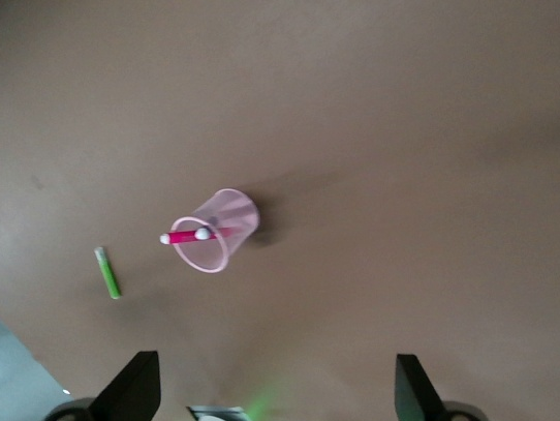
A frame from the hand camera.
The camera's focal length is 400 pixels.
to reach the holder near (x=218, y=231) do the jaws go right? no
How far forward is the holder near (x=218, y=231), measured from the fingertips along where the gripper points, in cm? 36.9 cm
